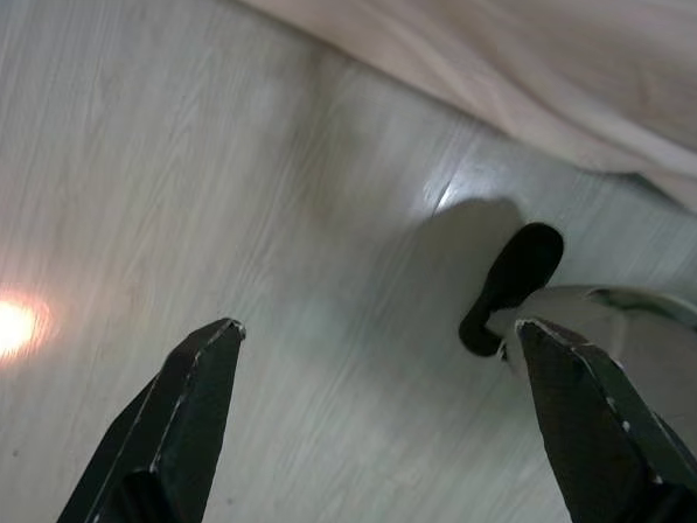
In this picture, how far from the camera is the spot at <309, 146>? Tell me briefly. The spot at <309, 146> sits 61.7 cm from the camera.
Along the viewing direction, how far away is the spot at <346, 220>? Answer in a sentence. Looking through the camera, the spot at <346, 220> is about 62.2 cm away.
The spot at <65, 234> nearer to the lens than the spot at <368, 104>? no
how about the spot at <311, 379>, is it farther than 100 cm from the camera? no
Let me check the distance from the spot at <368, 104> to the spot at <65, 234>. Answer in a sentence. The actual distance between the spot at <368, 104> and the spot at <65, 234> is close to 47.8 cm.
